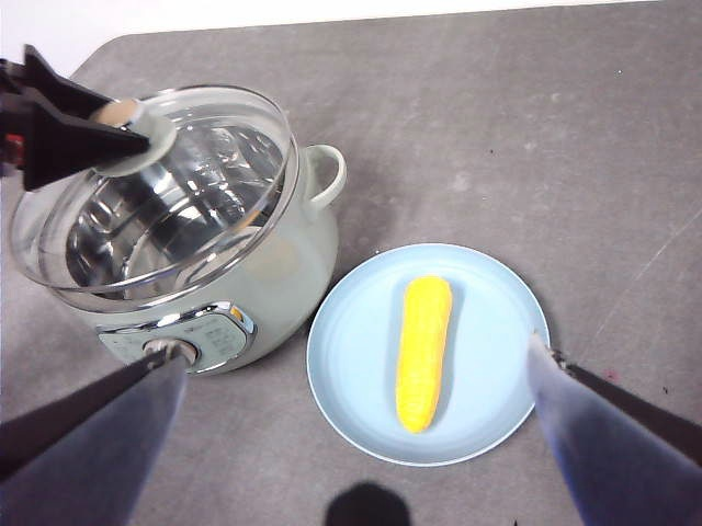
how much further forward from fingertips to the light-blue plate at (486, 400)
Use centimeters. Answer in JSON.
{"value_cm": 21}

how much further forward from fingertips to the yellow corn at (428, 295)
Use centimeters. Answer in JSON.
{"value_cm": 26}

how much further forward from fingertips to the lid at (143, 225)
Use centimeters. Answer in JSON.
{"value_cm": 36}

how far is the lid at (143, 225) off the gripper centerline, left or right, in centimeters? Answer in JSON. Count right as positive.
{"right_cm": -21}

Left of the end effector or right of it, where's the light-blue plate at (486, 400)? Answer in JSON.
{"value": "right"}

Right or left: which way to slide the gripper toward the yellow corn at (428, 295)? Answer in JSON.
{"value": "right"}

